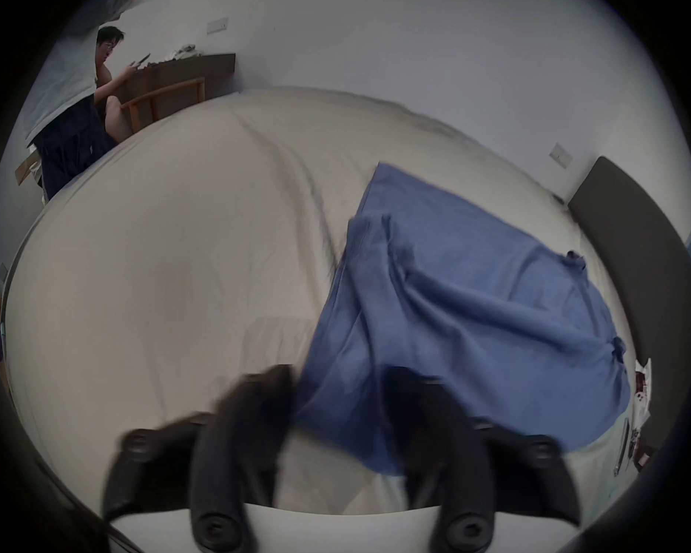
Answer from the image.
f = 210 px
(1) Given point column 494, row 141 and point column 430, row 312, return the one farther from the camera.
Solution: point column 494, row 141
(2) Depth estimate for point column 206, row 405, please. Roughly is fine.
Solution: 9 cm
(3) how far away is point column 206, row 405 from point column 430, row 312
Roughly is fine.
Solution: 17 cm
(4) Depth ordering question: point column 450, row 287 in front of point column 454, row 160 relative to the camera?
Solution: yep
(5) distance from camera to point column 413, row 330? Roughly is fine.
Solution: 15 cm
(6) How far back from the lens is point column 411, row 313? Roughly is fine.
Solution: 16 cm
(7) Compute the norm of the vector from point column 413, row 330 to point column 450, row 287. Roughly is fine.
Solution: 5 cm
